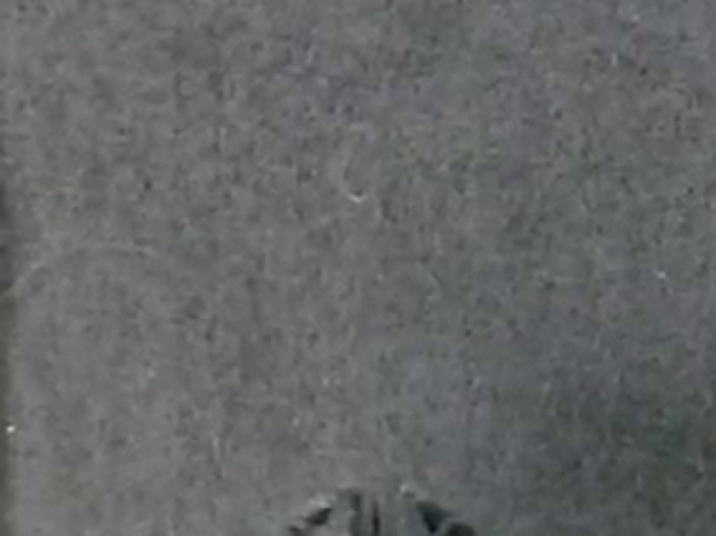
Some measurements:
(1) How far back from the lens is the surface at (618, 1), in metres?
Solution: 0.157 metres.
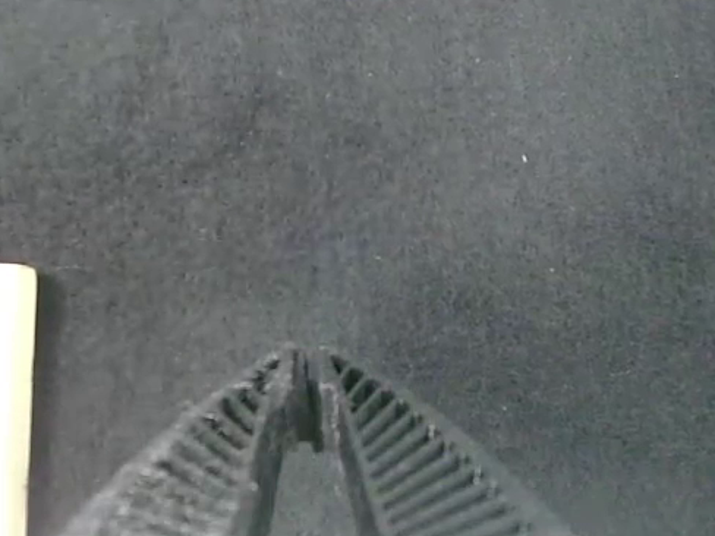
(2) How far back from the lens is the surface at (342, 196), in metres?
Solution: 0.160 metres.
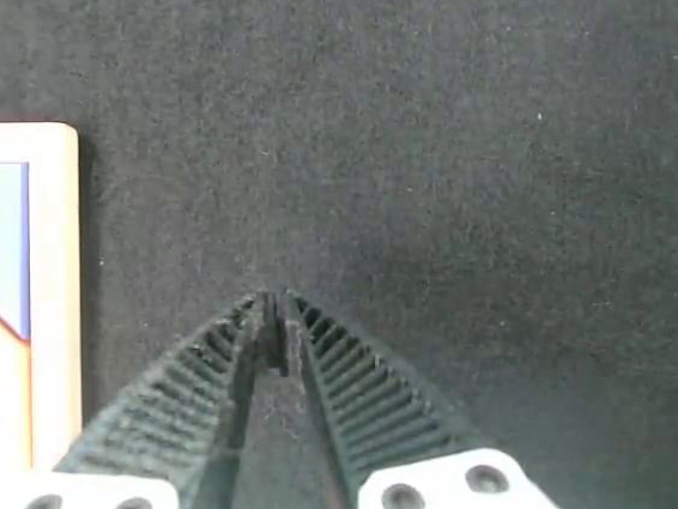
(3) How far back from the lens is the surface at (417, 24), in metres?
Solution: 0.154 metres.
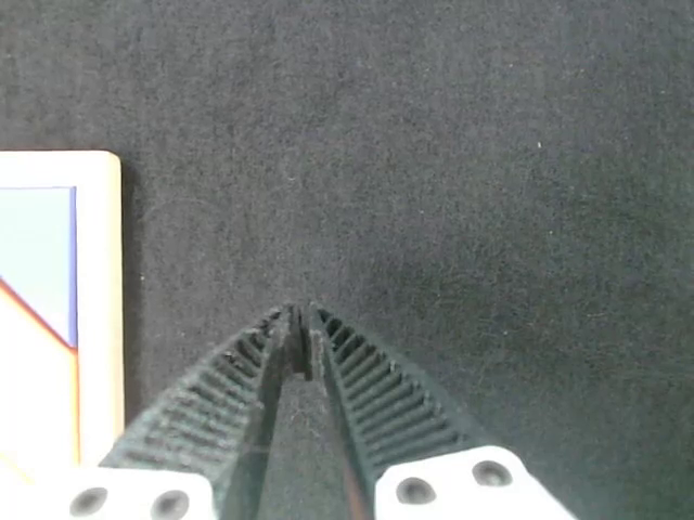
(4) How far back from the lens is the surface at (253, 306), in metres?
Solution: 0.155 metres.
